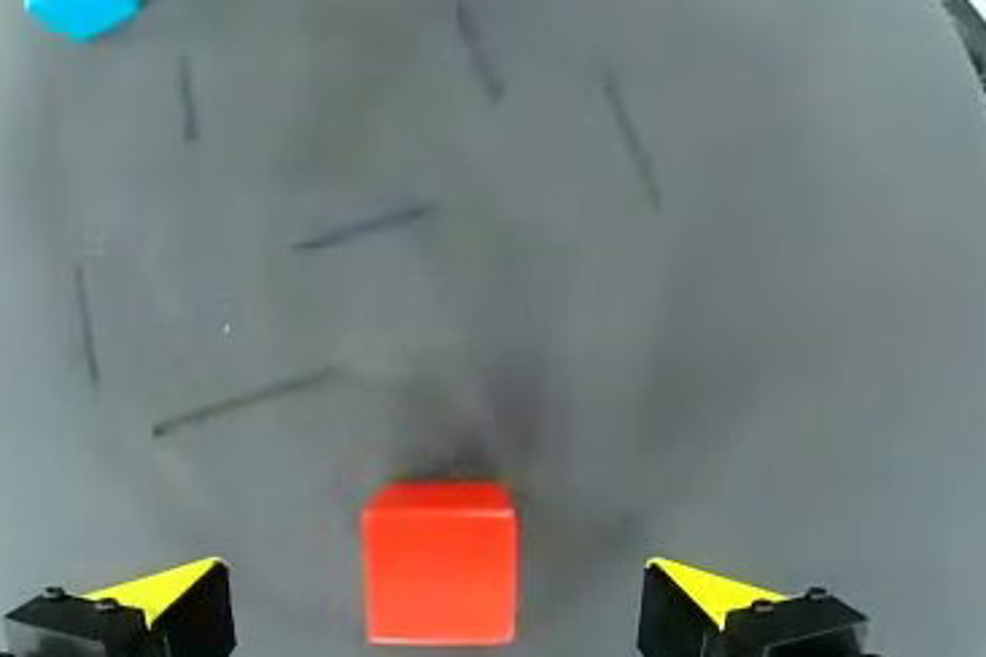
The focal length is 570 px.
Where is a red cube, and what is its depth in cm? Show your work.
Position in the image: (443, 564)
Edge pixels: (365, 562), (518, 562)
Span in the image = 518 - 365 = 153 px
Actual span ≈ 3.1 cm
Depth = focal length · actual span / span in the image = 570 · 3.1 / 153 = 11.5 cm
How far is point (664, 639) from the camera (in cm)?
9.4
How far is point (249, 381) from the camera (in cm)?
14.0
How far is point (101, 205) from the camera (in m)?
0.14
